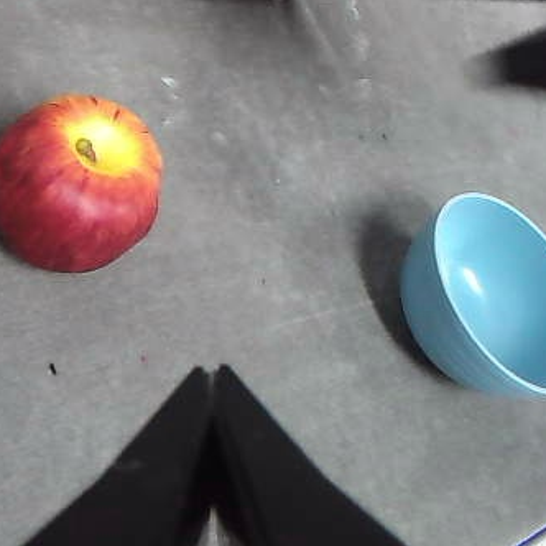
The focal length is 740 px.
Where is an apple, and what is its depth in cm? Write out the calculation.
Pixel: (74, 185)
Endpoints: (30, 111), (119, 255)
Apparent span = √((119 - 30)² + (255 - 111)²) = 169 px
Physical span ≈ 7.0 cm
Distance from the camera = focal length × physical span / apparent span = 740 × 7.0 / 169 = 30.7 cm
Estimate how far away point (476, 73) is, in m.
0.645
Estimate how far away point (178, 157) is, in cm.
41.8
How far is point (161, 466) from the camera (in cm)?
8.9
